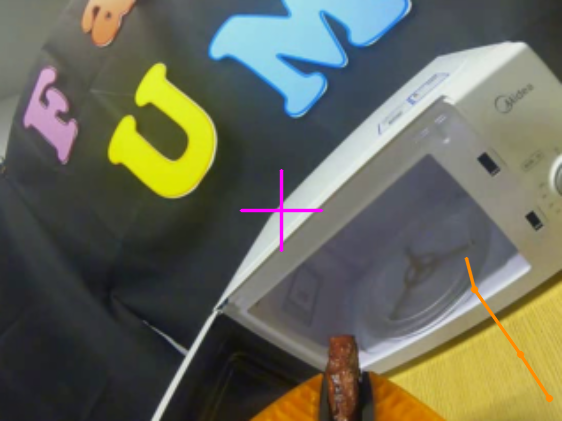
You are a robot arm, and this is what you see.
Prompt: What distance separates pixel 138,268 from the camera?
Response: about 91.7 cm

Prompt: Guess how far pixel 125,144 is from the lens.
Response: about 80.3 cm

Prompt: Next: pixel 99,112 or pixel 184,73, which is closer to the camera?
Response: pixel 184,73

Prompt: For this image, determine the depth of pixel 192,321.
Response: about 93.7 cm

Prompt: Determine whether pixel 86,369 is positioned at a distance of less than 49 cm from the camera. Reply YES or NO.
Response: NO

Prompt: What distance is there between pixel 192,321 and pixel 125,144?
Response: about 60.6 cm

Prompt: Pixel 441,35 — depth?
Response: about 45.8 cm

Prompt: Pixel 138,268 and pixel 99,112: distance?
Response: about 52.0 cm

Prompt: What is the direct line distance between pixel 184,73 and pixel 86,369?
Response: about 90.9 cm

